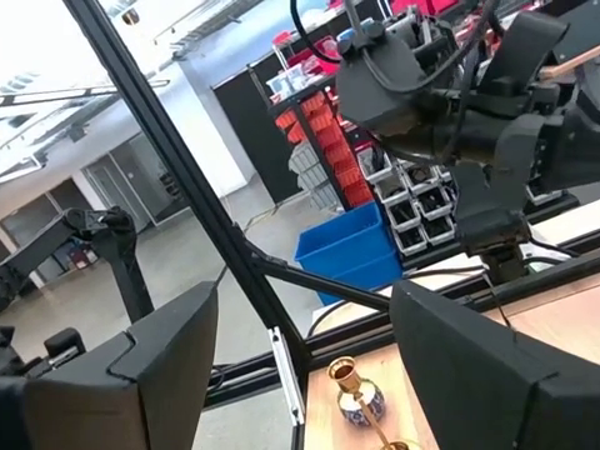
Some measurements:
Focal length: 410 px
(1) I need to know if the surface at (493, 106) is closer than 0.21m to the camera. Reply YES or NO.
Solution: NO
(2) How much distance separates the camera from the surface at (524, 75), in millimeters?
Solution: 299mm
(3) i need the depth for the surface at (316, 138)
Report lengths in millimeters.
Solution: 2754mm
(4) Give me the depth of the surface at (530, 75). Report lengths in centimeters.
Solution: 29.8cm
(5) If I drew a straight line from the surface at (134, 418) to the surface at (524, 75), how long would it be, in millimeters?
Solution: 333mm
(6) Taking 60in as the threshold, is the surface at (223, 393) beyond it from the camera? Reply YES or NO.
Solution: NO
